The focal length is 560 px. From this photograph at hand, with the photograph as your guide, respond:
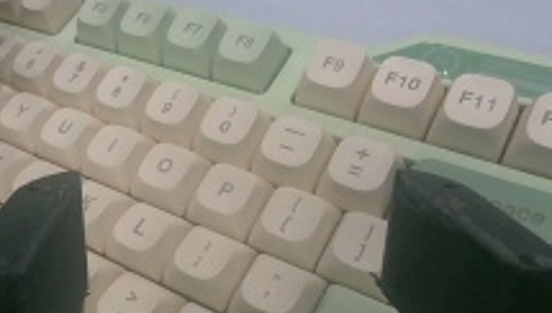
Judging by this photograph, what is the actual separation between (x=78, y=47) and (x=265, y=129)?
0.268 ft

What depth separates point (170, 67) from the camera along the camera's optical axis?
180 millimetres

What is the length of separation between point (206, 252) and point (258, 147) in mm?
33

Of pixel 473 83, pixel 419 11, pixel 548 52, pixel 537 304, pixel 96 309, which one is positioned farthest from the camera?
pixel 419 11

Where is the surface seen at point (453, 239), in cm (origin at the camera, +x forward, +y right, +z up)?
(8.2, 2.5, -1.2)

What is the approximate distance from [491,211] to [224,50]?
0.340 feet

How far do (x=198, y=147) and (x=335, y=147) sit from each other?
37 mm

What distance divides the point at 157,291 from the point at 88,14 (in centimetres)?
10.7

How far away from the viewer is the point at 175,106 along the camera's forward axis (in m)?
0.160

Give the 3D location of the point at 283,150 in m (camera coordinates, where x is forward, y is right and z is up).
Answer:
(0.147, 0.001, 0.001)

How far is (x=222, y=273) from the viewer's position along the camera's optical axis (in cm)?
12.9

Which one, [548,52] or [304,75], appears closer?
[304,75]

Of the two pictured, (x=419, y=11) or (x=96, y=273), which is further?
(x=419, y=11)

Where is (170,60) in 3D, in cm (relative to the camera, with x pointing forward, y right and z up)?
(17.8, -3.4, 3.0)

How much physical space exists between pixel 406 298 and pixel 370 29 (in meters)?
0.156

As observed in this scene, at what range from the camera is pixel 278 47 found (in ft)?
0.564

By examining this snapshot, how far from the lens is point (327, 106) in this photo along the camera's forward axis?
0.525 feet

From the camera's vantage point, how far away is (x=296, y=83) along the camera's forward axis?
169mm

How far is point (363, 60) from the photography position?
158 millimetres

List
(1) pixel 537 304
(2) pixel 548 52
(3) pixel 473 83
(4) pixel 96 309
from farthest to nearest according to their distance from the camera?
(2) pixel 548 52 > (3) pixel 473 83 > (4) pixel 96 309 > (1) pixel 537 304

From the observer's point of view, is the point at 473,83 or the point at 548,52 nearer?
the point at 473,83

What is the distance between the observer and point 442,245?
0.084m

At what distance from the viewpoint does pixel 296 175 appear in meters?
0.144
